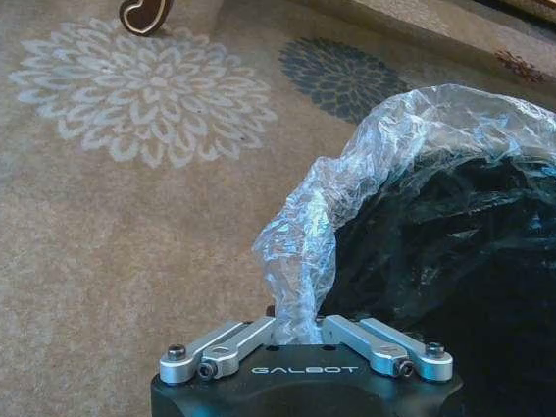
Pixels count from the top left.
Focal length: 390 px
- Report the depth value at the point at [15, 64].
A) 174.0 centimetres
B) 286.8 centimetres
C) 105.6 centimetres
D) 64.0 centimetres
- D)
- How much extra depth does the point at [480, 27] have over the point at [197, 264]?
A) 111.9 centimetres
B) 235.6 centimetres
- A)
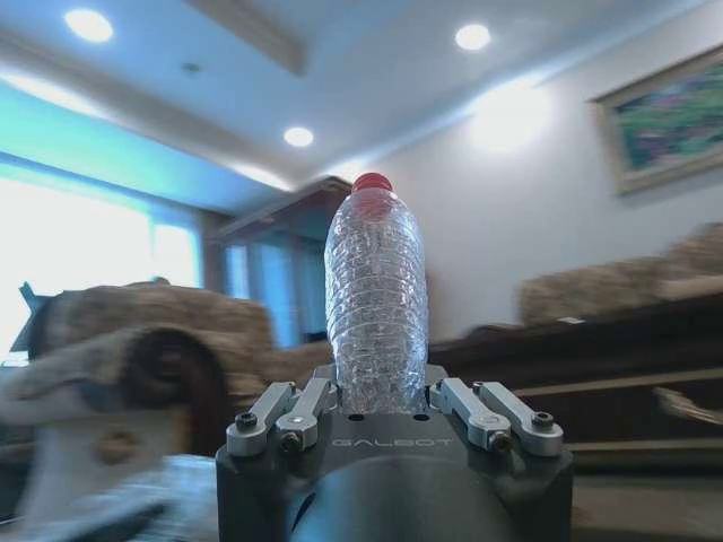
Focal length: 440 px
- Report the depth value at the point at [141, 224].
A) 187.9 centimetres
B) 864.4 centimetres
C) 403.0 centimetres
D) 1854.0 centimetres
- C)
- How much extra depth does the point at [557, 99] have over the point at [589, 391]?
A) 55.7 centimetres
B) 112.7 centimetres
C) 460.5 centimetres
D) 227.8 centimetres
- D)
